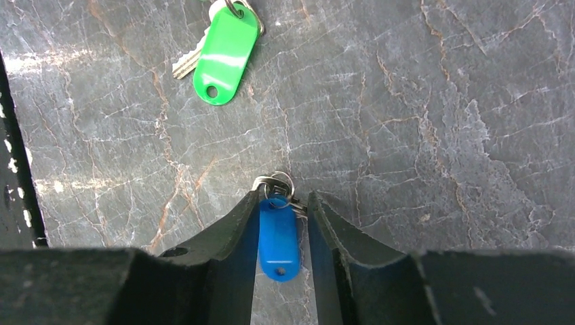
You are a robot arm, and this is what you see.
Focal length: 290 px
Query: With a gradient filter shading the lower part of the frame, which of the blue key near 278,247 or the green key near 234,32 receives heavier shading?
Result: the blue key
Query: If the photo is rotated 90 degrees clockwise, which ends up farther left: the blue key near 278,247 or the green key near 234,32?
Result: the blue key
